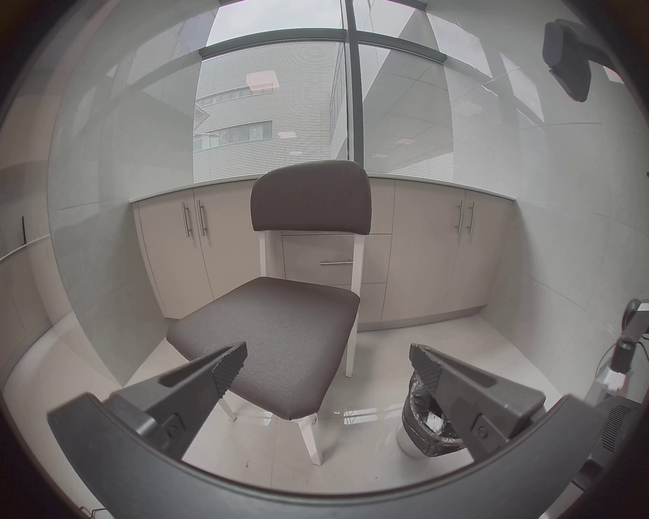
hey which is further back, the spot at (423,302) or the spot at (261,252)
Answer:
Farther: the spot at (423,302)
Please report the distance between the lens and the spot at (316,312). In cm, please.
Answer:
Estimated at 40.9 centimetres.
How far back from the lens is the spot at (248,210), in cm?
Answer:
Its depth is about 65.6 centimetres.
